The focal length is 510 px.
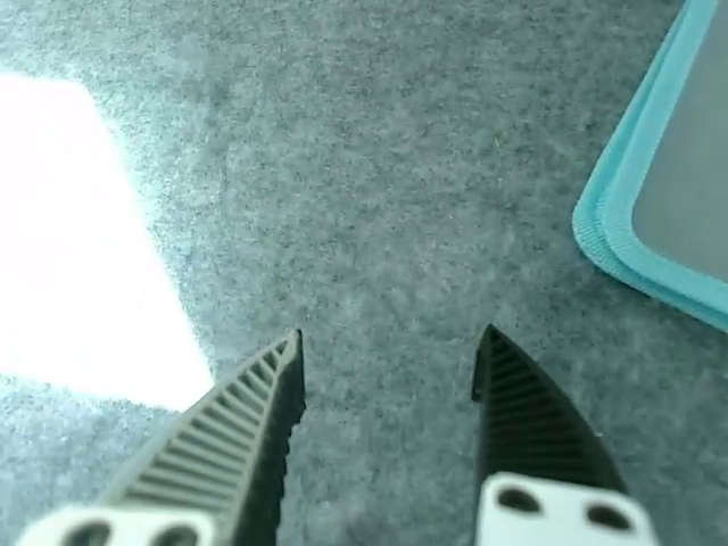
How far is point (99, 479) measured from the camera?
0.575ft

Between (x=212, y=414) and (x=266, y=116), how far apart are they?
0.494ft

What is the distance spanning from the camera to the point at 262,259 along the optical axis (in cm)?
19.4

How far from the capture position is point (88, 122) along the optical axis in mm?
226

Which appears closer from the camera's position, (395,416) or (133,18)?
(395,416)

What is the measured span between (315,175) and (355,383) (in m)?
0.083

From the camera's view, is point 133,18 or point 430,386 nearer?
point 430,386

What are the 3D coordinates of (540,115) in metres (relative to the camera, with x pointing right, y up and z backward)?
(0.070, 0.064, -0.205)

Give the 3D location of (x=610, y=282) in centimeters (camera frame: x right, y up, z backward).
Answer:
(8.5, -0.2, -17.9)

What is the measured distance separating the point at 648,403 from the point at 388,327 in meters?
0.087

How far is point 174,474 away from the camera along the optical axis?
0.084 meters

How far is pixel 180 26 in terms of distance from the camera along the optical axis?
0.784ft

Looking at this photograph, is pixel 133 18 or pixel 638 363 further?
pixel 133 18

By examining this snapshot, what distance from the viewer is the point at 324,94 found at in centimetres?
21.7

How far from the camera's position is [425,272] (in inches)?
7.33

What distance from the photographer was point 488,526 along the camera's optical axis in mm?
71

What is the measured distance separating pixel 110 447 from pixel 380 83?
0.174 m

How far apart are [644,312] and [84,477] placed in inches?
7.83

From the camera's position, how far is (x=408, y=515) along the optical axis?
0.162 meters

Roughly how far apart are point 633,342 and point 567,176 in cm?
6.5

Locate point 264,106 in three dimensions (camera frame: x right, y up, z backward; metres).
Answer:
(-0.042, 0.072, -0.218)
